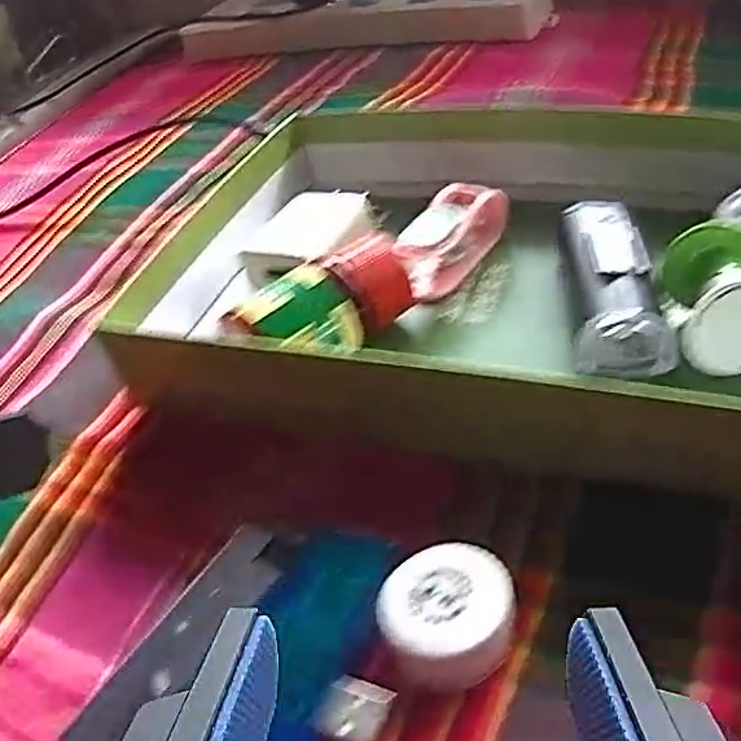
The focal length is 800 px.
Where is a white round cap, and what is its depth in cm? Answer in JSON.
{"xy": [447, 599], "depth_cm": 16.5}
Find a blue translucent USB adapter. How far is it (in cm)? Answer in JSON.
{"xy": [324, 618], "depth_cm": 17.4}
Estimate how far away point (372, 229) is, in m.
0.288
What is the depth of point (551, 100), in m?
0.351
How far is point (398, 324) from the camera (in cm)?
25.7
